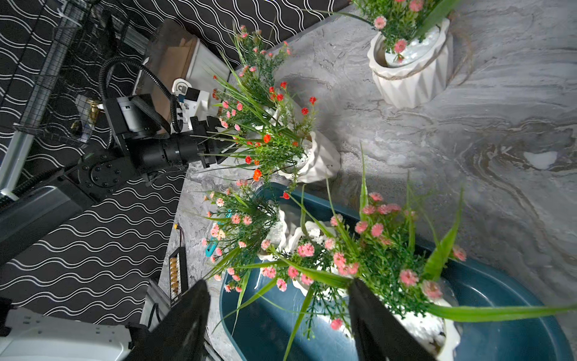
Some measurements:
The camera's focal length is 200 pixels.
Which side of the frame must the pink-flowered gypsophila pot at 407,92 be shifted toward so it is in line with the gripper?
(A) right
(B) left
(B) left
Which way, left or right, should the potted gypsophila at 279,143 be dragged across the image to reach the pink-flowered gypsophila pot at 407,92?
(A) left
(B) right
(B) right
Would a 270 mm advance along the gripper axis leave the fingertips short of the level of the potted gypsophila at 279,143?
(A) No
(B) Yes
(A) No
Along the gripper's pointing axis, does a displacement of 140 mm bring the fingertips beyond the plane level with the pink-flowered gypsophila pot at 407,92?
(A) No
(B) Yes
(A) No
